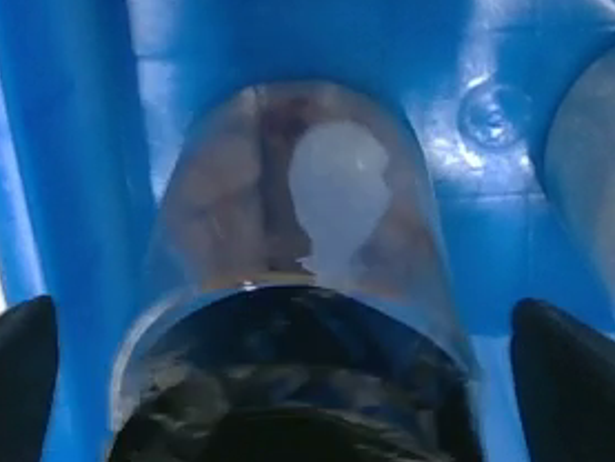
what depth is the spot at pixel (340,456) at
[inches]
around 4.6 in
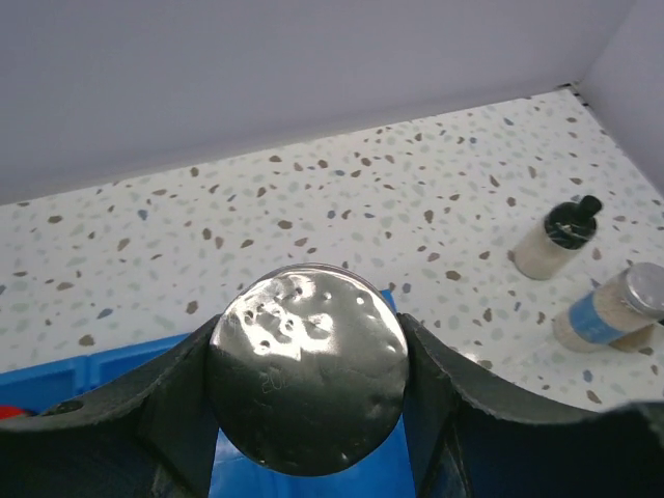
what depth is the spot at pixel (243,281) at
[inches]
around 21.7 in
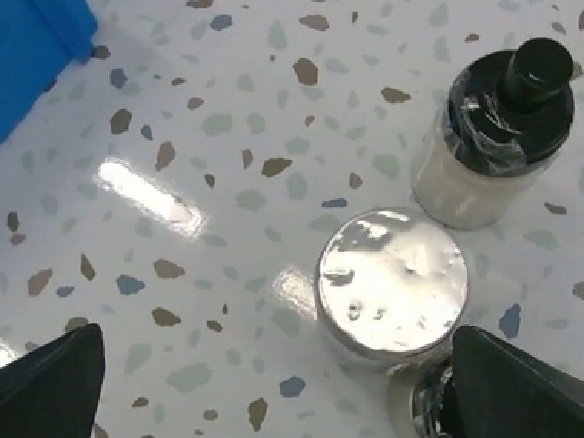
what depth is the spot at pixel (400,386) at
[inches]
around 12.9 in
